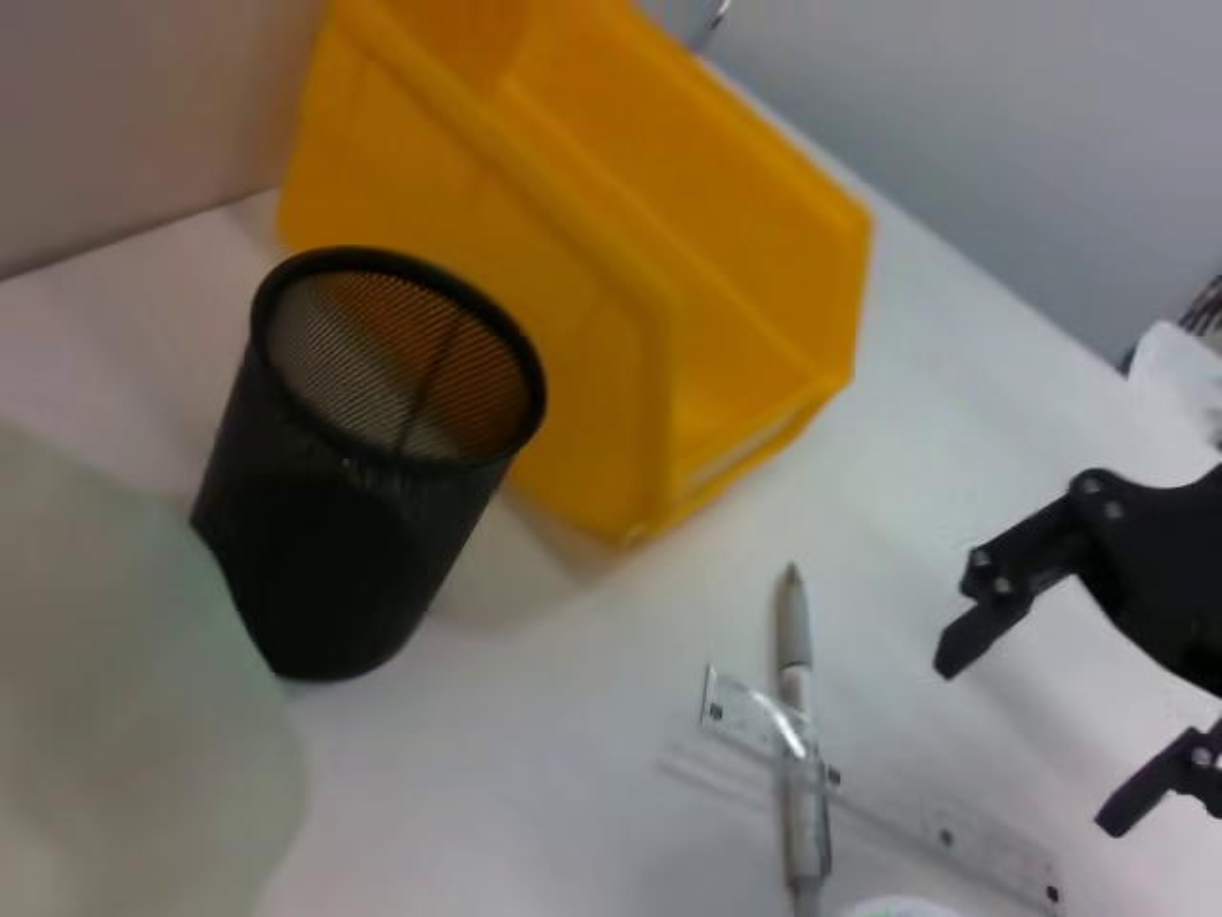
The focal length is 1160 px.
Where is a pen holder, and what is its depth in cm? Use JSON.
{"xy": [373, 459], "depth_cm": 29.1}
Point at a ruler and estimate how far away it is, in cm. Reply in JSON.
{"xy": [900, 824], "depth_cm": 41.8}
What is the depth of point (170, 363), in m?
0.417
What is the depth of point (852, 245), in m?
0.460
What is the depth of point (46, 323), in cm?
40.5
